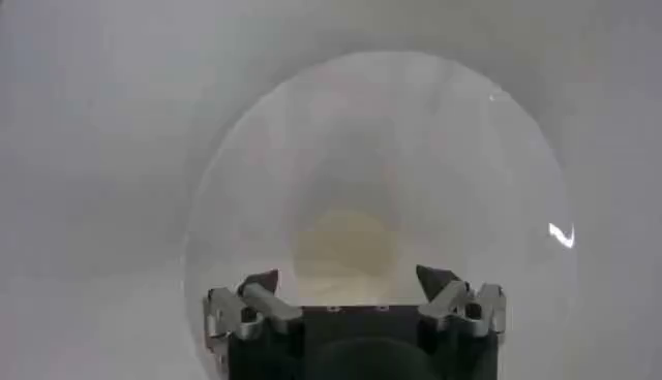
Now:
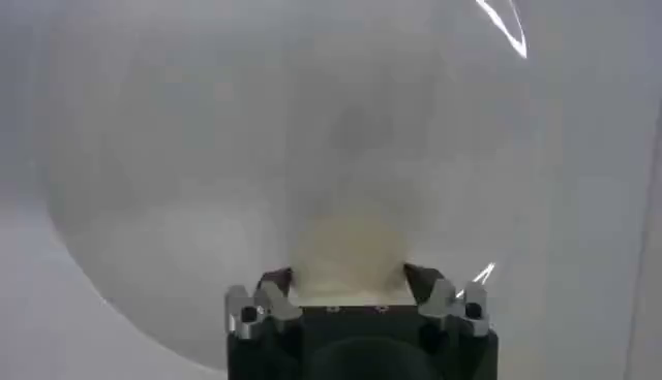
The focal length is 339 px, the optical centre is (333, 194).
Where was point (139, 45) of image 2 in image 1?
[269, 194]
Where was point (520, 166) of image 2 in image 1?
[559, 284]
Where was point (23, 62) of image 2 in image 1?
[184, 206]
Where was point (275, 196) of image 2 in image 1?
hidden
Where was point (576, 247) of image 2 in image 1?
[609, 354]
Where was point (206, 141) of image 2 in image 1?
[312, 266]
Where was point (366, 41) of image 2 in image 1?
[439, 187]
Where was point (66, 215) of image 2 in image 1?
[201, 326]
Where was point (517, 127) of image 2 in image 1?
[556, 251]
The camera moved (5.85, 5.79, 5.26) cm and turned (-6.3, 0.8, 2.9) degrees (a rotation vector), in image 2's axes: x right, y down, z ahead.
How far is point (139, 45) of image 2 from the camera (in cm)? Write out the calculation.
Match in image 1: (269, 194)
Lens distortion: small
Without the rotation = (269, 194) rotated by (6.3, -0.8, -2.9) degrees = (263, 160)
Parallax in x = 263 - 139 = 124 px
Pixels from centre = 263 - 333 = -70 px
Depth = (focal length × move right - pixels from centre × move ahead) / parallax = (339 × 5.85 - (-70) × 5.26) / 124 = (1983.15 - (-368.2)) / 124 = 2351.35 / 124 = 19.0 cm
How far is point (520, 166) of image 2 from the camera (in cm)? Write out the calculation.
Match in image 1: (559, 284)
Lens distortion: small
Without the rotation = (559, 284) rotated by (6.3, -0.8, -2.9) degrees = (551, 233)
Parallax in y = 233 - 166 = 67 px
Pixels from centre = 233 - 194 = 39 px
Depth = (focal length × move down - pixels from centre × move ahead) / parallax = (339 × 5.79 - 39 × 5.26) / 67 = (1962.81 - 205.14) / 67 = 1757.67 / 67 = 26.2 cm
